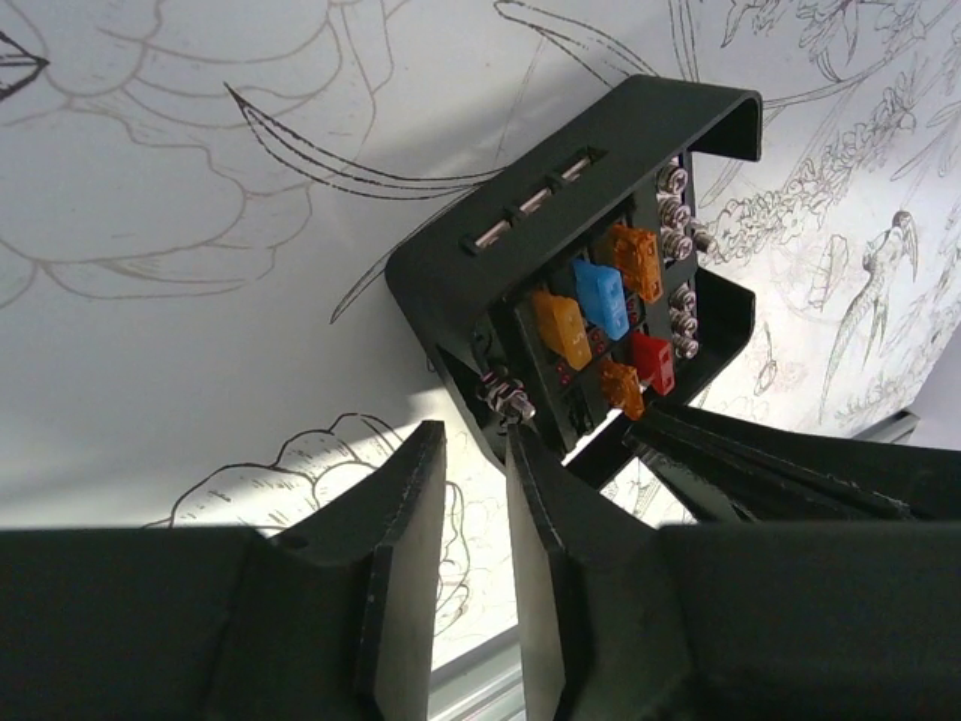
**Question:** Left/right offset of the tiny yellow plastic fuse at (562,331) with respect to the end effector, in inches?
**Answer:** 0.9 in to the right, more or less.

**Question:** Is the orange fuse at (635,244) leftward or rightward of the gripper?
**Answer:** The answer is right.

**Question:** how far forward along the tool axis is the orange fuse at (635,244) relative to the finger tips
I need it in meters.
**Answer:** Estimated 0.020 m.

